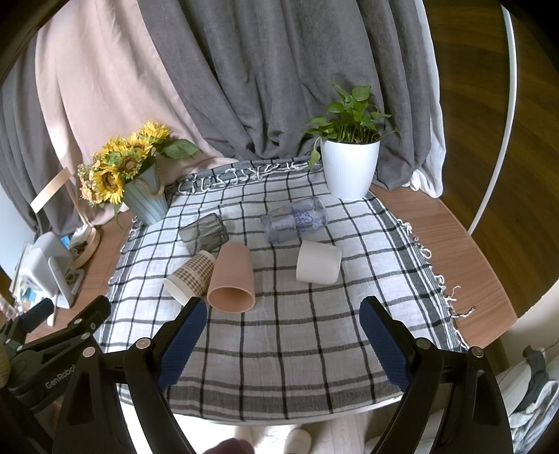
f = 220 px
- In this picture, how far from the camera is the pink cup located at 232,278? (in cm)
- Roughly 30.6cm.
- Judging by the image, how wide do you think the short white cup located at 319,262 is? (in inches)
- 2.6in wide.
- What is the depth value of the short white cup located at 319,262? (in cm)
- 32.2cm.
